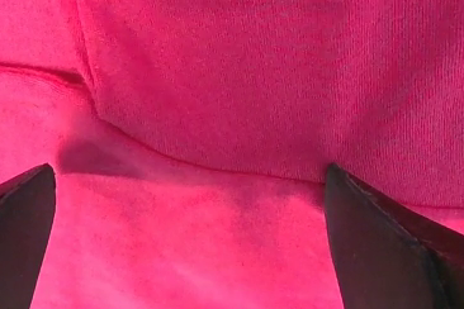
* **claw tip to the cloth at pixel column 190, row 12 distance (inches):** 2.0
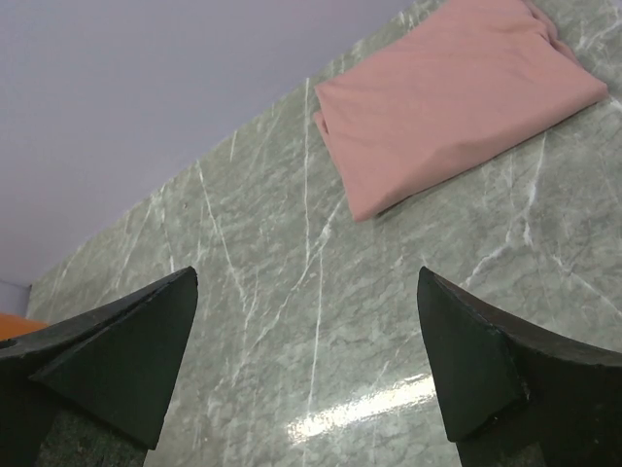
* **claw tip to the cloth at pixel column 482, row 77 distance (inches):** 13.6
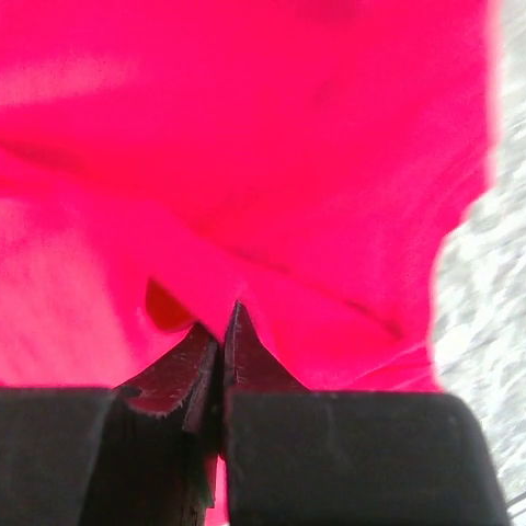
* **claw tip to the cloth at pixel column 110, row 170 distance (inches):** 2.7
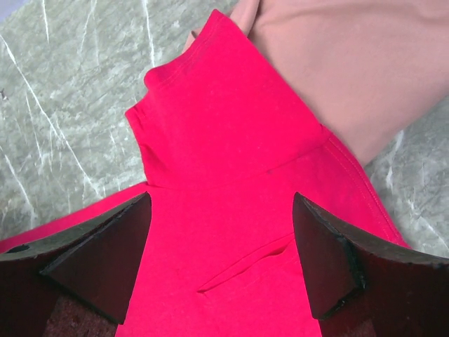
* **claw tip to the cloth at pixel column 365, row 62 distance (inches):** 7.8
